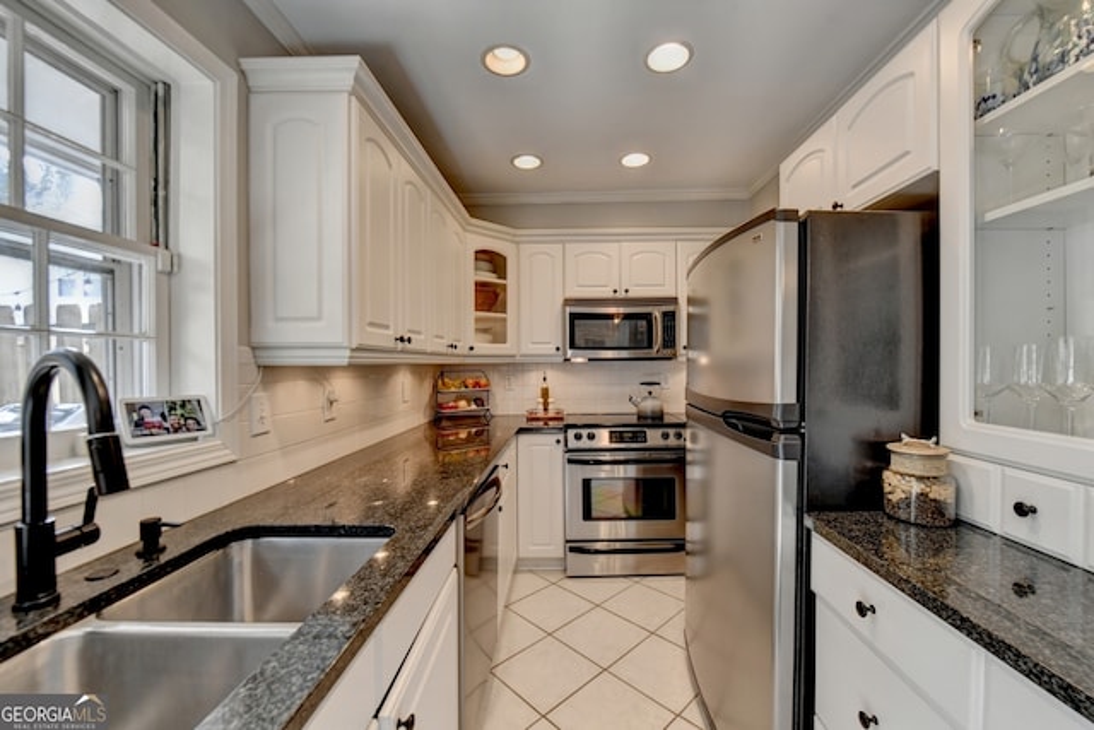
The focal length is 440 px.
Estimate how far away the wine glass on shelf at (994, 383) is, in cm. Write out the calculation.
Opposite edges: (990, 345), (989, 422)
Physical span: about 18.8 cm
Span in pixels = sqrt((990 - 989)^2 + (422 - 345)^2) = 77 px
Depth = focal length * physical span / span in pixels = 440 * 18.8 / 77 = 107.4 cm
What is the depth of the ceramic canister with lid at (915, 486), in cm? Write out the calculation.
Opposite edges: (919, 438), (919, 525)
Physical span: about 21.1 cm
Span in pixels = 525 - 438 = 87 px
Depth = focal length * physical span / span in pixels = 440 * 21.1 / 87 = 106.7 cm
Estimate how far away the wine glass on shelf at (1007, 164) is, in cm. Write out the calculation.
Opposite edges: (1004, 126), (1004, 206)
Physical span: about 19.0 cm
Span in pixels = 206 - 126 = 80 px
Depth = focal length * physical span / span in pixels = 440 * 19.0 / 80 = 104.5 cm
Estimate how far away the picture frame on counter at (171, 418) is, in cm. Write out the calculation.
Opposite edges: (120, 425), (211, 414)
Physical span: about 23.9 cm
Span in pixels = sqrt((211 - 120)^2 + (425 - 414)^2) = 92 px
Depth = focal length * physical span / span in pixels = 440 * 23.9 / 92 = 114.3 cm
